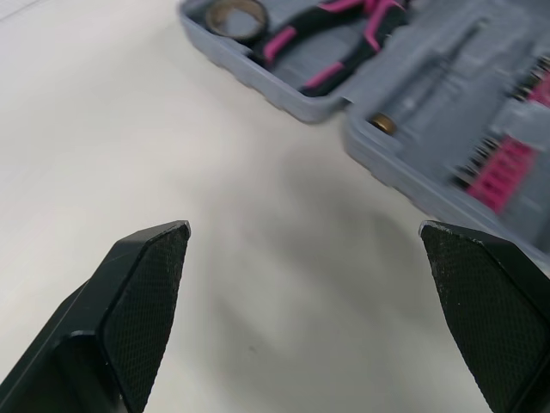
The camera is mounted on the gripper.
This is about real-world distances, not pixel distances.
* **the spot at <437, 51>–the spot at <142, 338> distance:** 0.214 m
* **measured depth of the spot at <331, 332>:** 0.134 m
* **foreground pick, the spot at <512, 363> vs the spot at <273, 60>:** The spot at <512, 363>
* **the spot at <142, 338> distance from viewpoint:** 0.067 m
